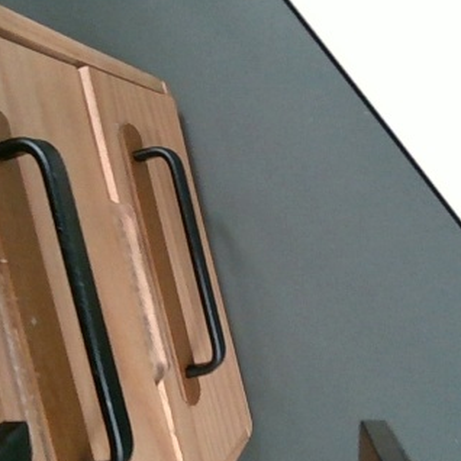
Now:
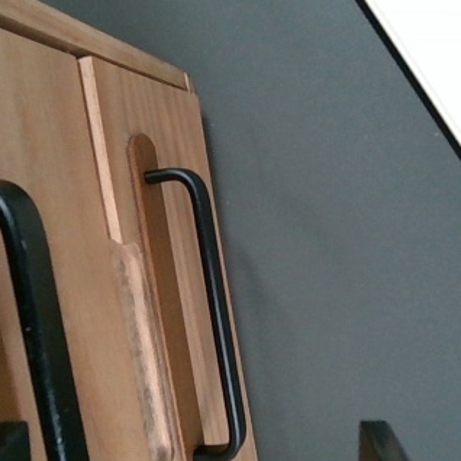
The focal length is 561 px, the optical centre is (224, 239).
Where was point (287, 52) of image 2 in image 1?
[243, 58]
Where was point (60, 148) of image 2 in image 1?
[69, 131]
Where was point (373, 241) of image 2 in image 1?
[323, 203]
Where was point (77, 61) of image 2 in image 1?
[77, 70]
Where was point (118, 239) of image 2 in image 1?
[116, 200]
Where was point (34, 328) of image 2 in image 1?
[63, 228]
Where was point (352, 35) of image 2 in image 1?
[292, 40]
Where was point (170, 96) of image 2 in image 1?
[150, 97]
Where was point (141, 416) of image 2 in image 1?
[142, 334]
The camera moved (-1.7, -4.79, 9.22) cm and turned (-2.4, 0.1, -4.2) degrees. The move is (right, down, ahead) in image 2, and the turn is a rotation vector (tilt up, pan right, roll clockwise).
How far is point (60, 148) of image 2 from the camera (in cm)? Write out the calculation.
Same point in image 1: (69, 131)
Lens distortion: small
Corrected for the turn = (69, 131) rotated by (2.4, -0.1, 4.2) degrees = (76, 95)
Disparity in y = 95 − 148 = -53 px
Pixels from centre = 95 − 239 = -144 px
Depth = (focal length × move down − pixels from centre × move ahead) / disparity = (561 × (-4.79) − (-144) × 9.22) / (-53) = (-2687.19 − (-1327.68)) / (-53) = -1359.51 / (-53) = 25.7 cm
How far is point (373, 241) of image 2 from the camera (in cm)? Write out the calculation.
Same point in image 1: (323, 203)
Lens distortion: small
Corrected for the turn = (323, 203) rotated by (2.4, -0.1, 4.2) degrees = (326, 187)
Disparity in y = 187 − 241 = -54 px
Pixels from centre = 187 − 239 = -52 px
Depth = (focal length × move down − pixels from centre × move ahead) / disparity = (561 × (-4.79) − (-52) × 9.22) / (-54) = (-2687.19 − (-479.44)) / (-54) = -2207.75 / (-54) = 40.9 cm
